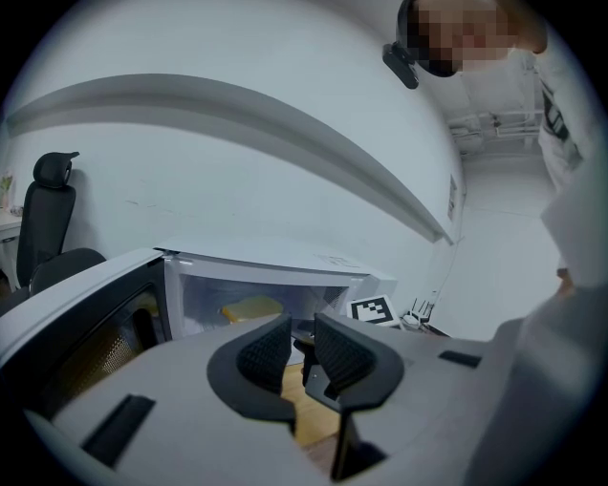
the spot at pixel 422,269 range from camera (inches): 59
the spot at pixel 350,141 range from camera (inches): 23
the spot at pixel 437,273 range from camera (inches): 66
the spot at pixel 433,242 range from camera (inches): 61
